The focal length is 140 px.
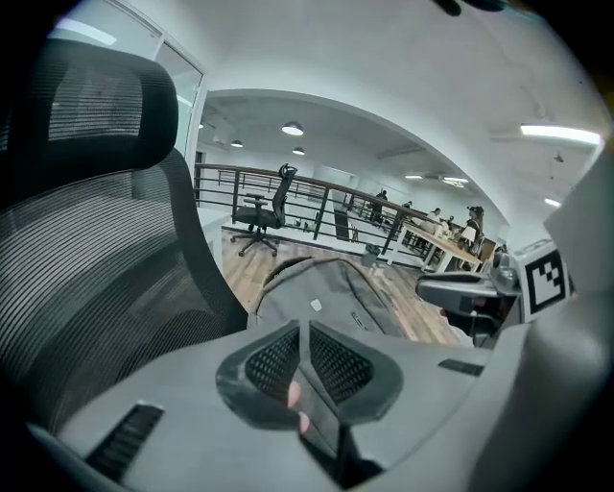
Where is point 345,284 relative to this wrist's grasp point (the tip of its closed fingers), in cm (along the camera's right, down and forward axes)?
(8.9, 3.7, 22.0)

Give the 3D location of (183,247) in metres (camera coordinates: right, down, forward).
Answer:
(-0.219, 0.001, 0.215)

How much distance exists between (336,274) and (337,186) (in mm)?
1920

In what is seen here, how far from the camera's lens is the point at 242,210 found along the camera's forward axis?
159.1cm

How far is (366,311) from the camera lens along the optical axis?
12.37 inches

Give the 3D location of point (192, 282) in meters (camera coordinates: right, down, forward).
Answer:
(-0.200, 0.062, 0.213)

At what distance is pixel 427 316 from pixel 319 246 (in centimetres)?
171.1

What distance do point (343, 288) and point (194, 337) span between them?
1.022 feet

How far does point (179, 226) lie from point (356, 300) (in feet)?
1.324

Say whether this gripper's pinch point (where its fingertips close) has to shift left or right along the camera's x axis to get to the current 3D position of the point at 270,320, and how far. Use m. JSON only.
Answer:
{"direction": "left", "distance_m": 0.074}

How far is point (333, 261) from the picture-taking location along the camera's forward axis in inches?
13.32

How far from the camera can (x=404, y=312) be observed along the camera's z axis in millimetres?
1276

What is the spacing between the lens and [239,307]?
0.284 metres

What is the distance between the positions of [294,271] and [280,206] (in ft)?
4.652

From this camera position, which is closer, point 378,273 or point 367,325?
point 367,325

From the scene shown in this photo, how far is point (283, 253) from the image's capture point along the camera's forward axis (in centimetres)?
182.9

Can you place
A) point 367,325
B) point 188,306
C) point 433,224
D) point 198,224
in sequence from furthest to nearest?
point 433,224
point 367,325
point 198,224
point 188,306

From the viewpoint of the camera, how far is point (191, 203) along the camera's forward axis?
0.227 metres

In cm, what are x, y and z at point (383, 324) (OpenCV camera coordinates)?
(18.7, 18.5, 29.6)

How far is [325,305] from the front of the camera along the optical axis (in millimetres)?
300

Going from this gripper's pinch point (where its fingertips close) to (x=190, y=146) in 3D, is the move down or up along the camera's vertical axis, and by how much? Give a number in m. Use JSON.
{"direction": "up", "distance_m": 1.453}

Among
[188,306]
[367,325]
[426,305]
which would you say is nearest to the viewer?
[188,306]

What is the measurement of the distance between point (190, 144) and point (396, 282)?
3.474 m

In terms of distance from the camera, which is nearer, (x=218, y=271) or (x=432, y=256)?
(x=218, y=271)

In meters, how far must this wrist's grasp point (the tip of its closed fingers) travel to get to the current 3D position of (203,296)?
0.225

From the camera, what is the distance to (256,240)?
1720 millimetres

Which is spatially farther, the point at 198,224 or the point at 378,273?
the point at 378,273
